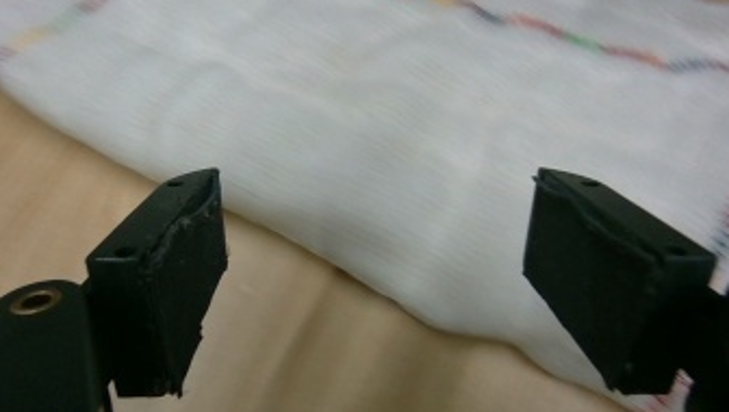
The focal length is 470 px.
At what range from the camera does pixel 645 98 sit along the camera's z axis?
16.8 centimetres

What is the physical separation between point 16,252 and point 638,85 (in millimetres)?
216

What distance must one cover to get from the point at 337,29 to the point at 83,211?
0.367ft

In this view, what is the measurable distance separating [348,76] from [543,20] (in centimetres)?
8.0

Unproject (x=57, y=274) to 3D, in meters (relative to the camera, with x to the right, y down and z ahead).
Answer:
(-0.095, 0.021, 0.140)

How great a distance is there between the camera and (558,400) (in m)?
0.126

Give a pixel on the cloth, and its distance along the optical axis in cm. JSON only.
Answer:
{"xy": [406, 137], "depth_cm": 16.1}

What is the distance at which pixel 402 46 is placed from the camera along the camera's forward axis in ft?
0.584

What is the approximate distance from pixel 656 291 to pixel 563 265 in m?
0.019

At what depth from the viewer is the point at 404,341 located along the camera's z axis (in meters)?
0.133

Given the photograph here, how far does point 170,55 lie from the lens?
0.581 feet

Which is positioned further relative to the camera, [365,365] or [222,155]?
[222,155]

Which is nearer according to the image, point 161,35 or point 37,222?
point 37,222

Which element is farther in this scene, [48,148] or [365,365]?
[48,148]

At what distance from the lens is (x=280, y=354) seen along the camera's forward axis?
13.1 centimetres

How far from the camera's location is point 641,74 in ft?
0.566

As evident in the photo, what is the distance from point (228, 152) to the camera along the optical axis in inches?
6.16

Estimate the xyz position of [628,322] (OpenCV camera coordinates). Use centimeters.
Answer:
(3.9, 1.7, 7.0)
